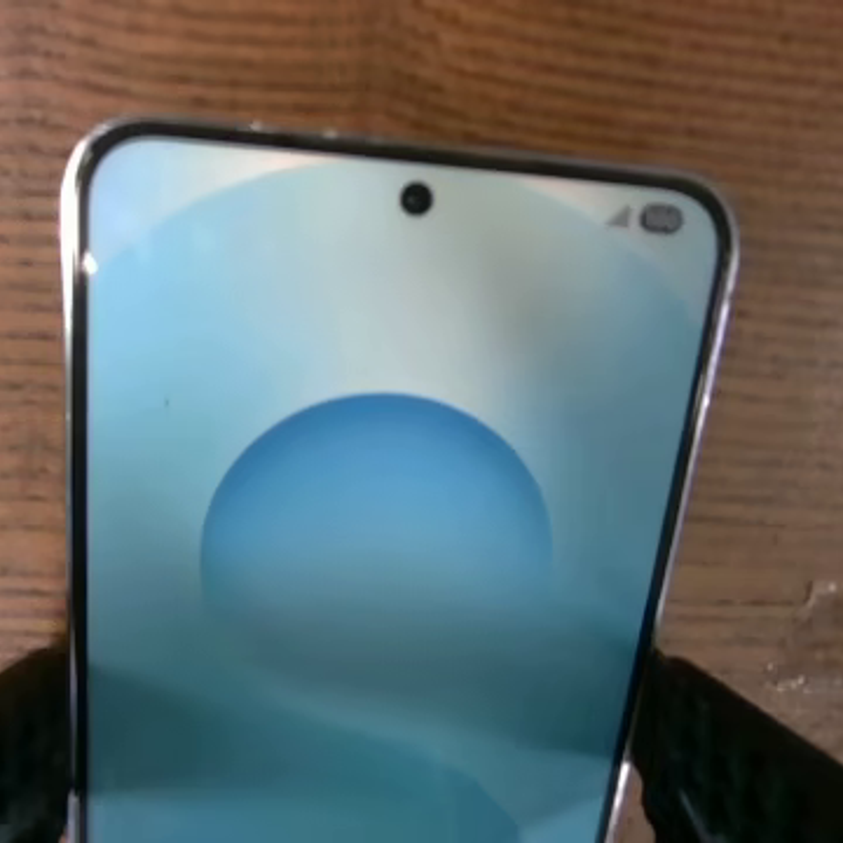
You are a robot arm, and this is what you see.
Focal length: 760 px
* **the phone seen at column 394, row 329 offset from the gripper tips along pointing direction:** 0.8 centimetres
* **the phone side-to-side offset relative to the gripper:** right by 0.4 centimetres
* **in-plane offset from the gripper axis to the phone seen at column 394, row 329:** right by 0.4 centimetres, then up by 4.5 centimetres
